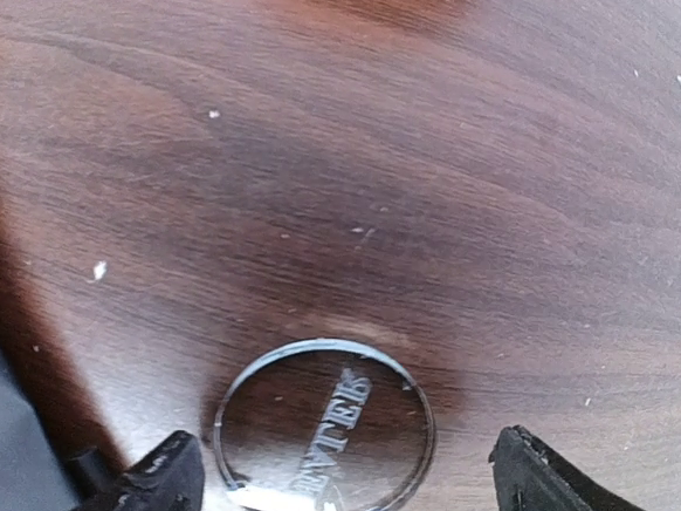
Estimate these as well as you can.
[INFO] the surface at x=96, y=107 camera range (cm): 9.4
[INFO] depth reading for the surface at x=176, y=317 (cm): 9.9
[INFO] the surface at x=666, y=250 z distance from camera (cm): 11.4
